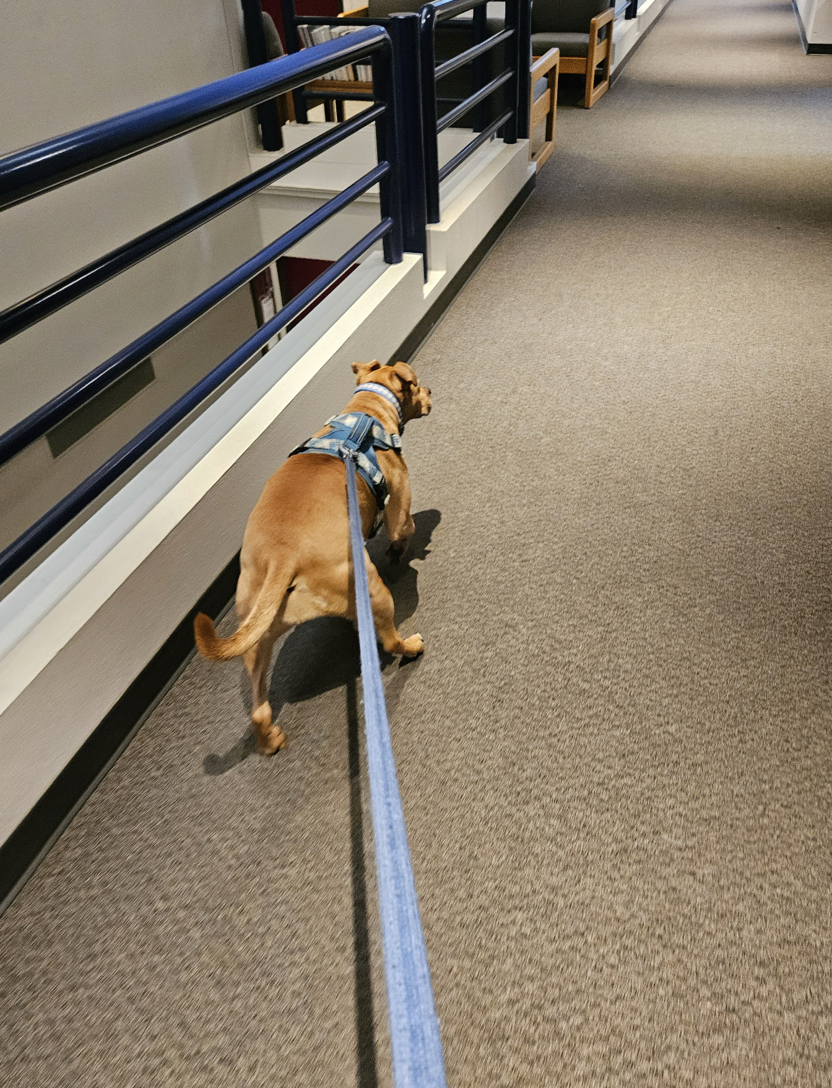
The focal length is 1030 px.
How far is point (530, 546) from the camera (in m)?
1.977
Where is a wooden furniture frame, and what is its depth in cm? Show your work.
Position in the image: (544, 103)
Edge pixels: (538, 170), (547, 49)
Span in the image = sqrt((547 - 538)**2 + (170 - 49)**2) = 121 px
Real span ~ 45.5 cm
Depth = focal length * real span / span in the image = 1030 * 45.5 / 121 = 387.3 cm
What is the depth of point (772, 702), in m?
1.650
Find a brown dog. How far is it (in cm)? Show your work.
Position in the image: (317, 545)
Edge pixels: (259, 747), (406, 366)
Span in the image = sqrt((406 - 259)**2 + (747 - 366)**2) = 408 px
Real span ~ 59.5 cm
Depth = focal length * real span / span in the image = 1030 * 59.5 / 408 = 150.2 cm
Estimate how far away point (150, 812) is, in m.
1.540
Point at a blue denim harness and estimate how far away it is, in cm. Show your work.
Position in the image: (359, 446)
Edge pixels: (356, 388), (377, 531)
Span in the image = sqrt((377 - 356)**2 + (531 - 388)**2) = 145 px
Real span ~ 23.0 cm
Depth = focal length * real span / span in the image = 1030 * 23.0 / 145 = 163.4 cm
